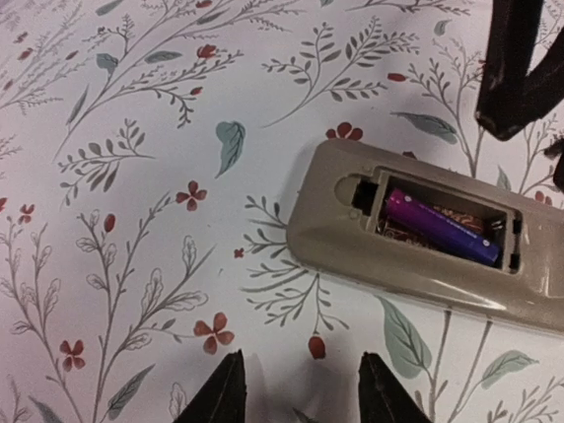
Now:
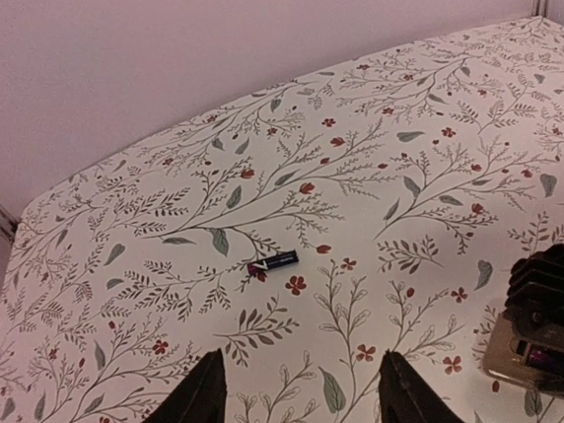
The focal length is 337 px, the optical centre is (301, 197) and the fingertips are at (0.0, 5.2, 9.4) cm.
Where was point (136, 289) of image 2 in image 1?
out of view
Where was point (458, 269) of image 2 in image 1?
[182, 153]
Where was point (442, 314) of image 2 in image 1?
[171, 240]
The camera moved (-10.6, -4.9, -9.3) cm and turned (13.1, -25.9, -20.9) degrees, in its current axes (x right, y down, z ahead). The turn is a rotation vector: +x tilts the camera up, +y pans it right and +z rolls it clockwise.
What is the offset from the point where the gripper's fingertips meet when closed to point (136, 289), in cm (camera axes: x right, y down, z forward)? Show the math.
In image 1: out of view, so can't triangulate
Depth by eye ≈ 29.1 cm
Right of the camera ≈ -16.0 cm
Down from the camera ≈ 8.9 cm
Offset = (right, down, depth) − fingertips = (-16.0, 8.9, 29.1) − (0.0, 5.2, 9.4) = (-16.0, 3.7, 19.7) cm
Is that point where the fingertips would close? no
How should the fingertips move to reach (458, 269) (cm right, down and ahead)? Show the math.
In image 1: (182, 153)
Lens distortion: too large to triangulate
Depth by eye ≈ 24.3 cm
Right of the camera ≈ 12.4 cm
Down from the camera ≈ 5.7 cm
Offset = (right, down, depth) − fingertips = (12.4, 5.7, 24.3) − (0.0, 5.2, 9.4) = (12.4, 0.5, 14.9) cm
Is that point where the fingertips would close? no
